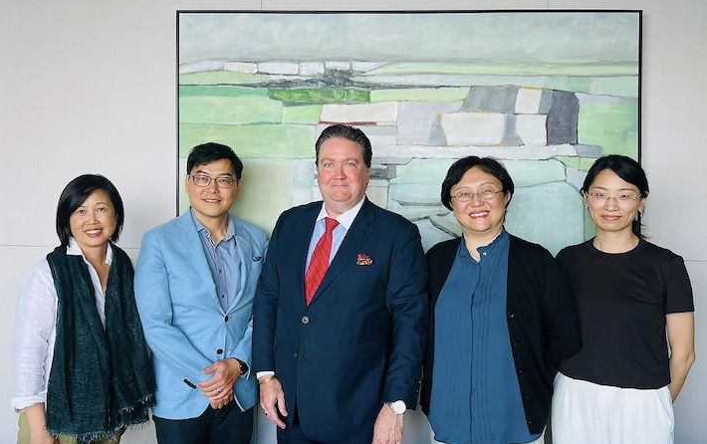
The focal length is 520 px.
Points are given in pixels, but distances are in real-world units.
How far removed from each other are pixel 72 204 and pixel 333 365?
49.7 inches

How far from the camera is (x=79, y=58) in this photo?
2921 mm

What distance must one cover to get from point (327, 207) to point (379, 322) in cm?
53

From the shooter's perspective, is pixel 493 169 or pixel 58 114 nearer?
pixel 493 169

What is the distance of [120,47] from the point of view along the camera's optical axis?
9.54ft

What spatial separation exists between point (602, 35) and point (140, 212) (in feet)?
8.94

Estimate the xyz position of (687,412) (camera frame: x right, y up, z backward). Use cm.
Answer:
(182, -104, -287)

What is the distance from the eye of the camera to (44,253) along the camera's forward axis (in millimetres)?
2957

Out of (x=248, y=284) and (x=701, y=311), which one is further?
(x=701, y=311)

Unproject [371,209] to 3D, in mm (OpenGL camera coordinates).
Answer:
(78, 53, -2201)

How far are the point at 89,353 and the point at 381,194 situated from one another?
5.25 ft

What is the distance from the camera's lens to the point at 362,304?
2.06 meters

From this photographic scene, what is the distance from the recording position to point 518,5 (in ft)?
9.32

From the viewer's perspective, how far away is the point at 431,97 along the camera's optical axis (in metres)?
2.84

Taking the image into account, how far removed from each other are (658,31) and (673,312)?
1.62 meters

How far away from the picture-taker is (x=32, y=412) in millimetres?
2049

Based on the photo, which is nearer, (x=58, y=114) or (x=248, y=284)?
(x=248, y=284)

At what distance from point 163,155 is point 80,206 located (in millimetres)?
813

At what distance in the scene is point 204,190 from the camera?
228cm

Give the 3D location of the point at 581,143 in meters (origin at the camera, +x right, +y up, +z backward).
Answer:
(1.24, 0.43, -2.83)

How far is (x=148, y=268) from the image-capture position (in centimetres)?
222
